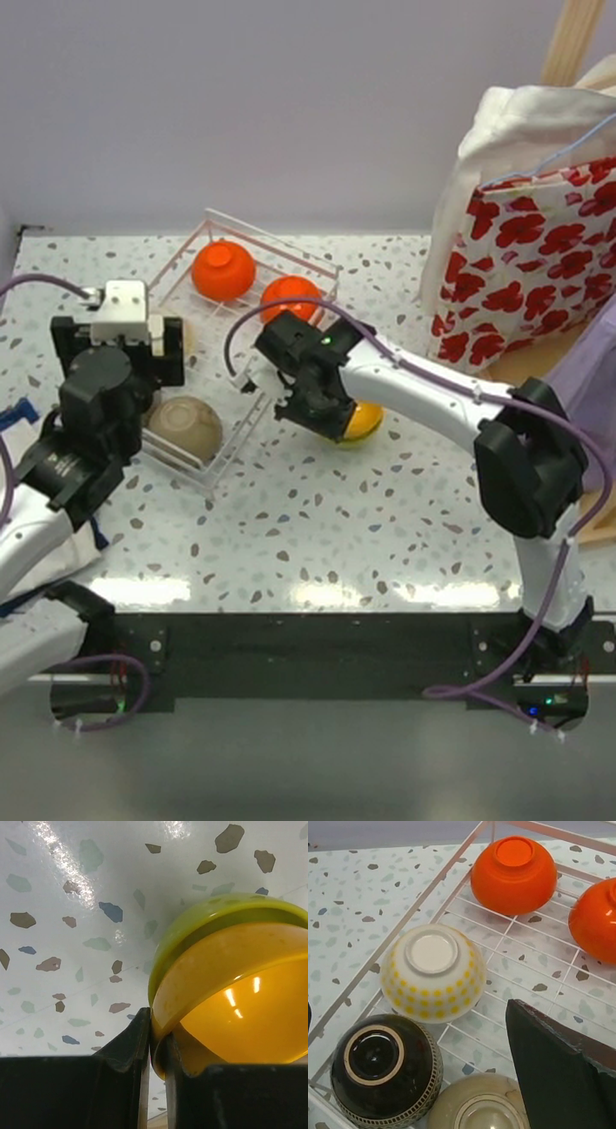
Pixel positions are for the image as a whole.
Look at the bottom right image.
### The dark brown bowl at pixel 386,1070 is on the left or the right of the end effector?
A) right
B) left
B

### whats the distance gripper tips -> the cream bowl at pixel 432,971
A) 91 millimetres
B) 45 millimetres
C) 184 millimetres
C

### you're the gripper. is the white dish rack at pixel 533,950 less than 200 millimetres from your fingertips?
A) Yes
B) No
B

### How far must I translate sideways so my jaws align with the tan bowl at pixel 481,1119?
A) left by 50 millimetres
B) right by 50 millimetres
B

